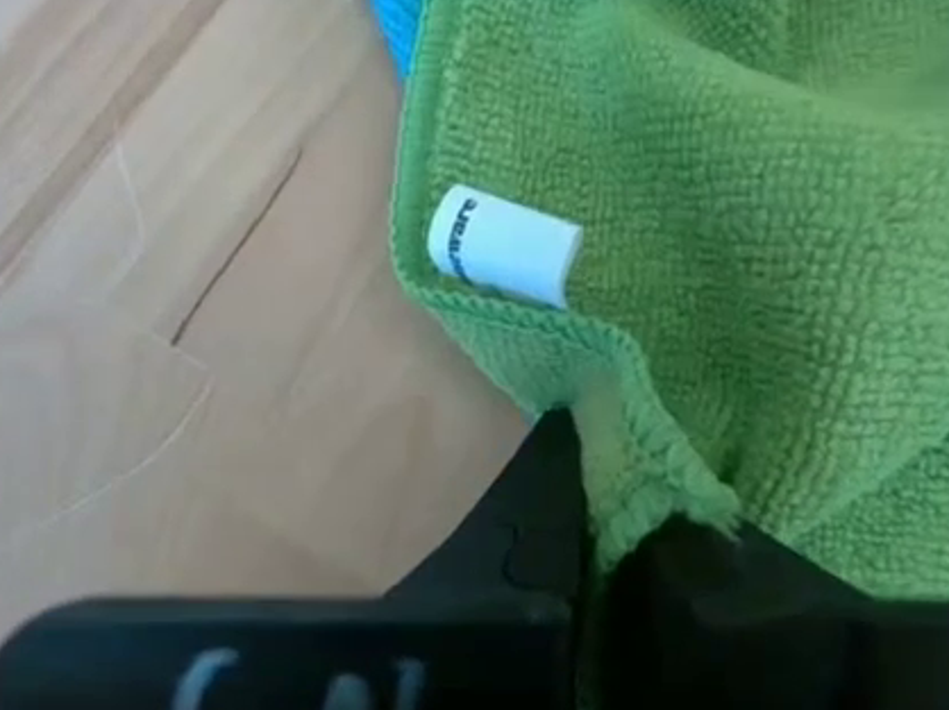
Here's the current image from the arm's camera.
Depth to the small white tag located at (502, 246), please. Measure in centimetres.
The small white tag located at (502, 246) sits about 11.3 centimetres away.

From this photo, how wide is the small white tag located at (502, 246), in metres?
It measures about 0.013 metres.

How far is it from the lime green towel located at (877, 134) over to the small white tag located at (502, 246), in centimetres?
Just about 5.8 centimetres.

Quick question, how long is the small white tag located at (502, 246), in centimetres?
2.2 centimetres.

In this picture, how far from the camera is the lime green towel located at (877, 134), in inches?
It's 4.3 inches away.

